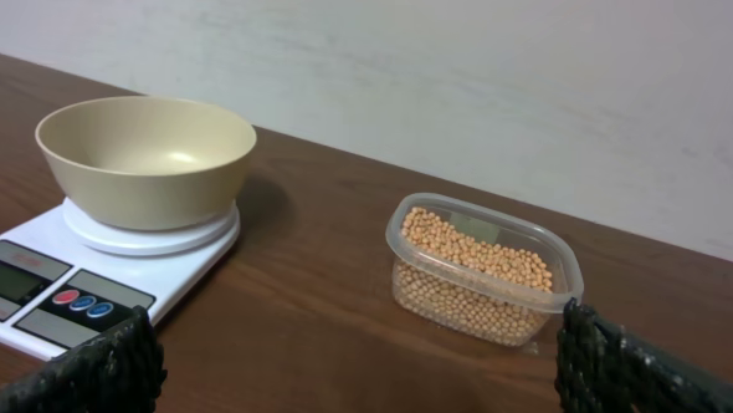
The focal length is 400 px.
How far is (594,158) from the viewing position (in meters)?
0.565

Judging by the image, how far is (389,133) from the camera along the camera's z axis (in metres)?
0.612

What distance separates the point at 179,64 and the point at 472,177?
0.497m

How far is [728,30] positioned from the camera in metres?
0.474

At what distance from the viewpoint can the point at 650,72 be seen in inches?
19.92

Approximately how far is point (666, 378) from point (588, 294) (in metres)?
0.435

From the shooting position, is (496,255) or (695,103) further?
(695,103)

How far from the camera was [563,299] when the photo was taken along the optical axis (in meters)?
0.297

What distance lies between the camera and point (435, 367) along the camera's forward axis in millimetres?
311

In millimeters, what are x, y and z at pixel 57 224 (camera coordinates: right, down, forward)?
(-258, 15, 324)

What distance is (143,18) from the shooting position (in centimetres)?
61.3

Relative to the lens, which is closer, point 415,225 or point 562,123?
point 415,225

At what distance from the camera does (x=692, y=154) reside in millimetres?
537

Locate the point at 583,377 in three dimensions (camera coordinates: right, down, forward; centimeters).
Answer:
(4.3, 3.4, 8.1)

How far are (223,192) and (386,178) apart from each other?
30.0 centimetres

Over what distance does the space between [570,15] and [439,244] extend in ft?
1.147

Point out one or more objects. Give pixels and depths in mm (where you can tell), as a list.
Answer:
- white scale (59, 278): 283 mm
- white bowl (145, 158): 391 mm
- clear plastic tub (552, 255)

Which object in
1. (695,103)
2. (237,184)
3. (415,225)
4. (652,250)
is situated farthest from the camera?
(652,250)
